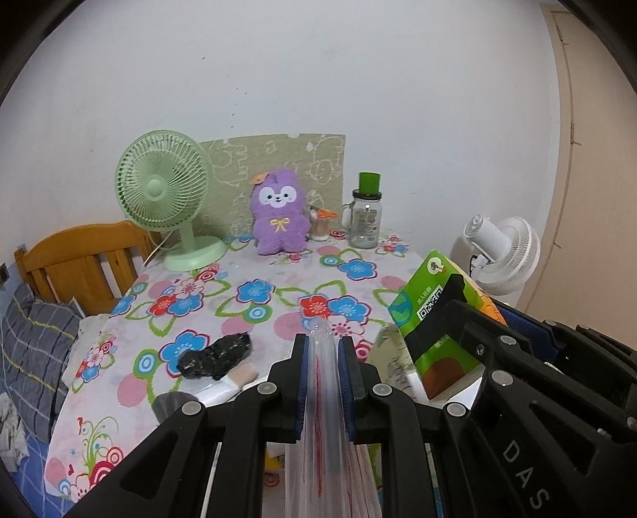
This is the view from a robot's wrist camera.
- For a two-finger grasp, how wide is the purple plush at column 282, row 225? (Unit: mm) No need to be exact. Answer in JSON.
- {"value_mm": 121}
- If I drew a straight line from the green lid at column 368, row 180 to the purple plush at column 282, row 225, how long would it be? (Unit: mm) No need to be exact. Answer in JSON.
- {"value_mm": 226}
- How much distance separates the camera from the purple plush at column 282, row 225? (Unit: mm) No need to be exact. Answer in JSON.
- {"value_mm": 552}
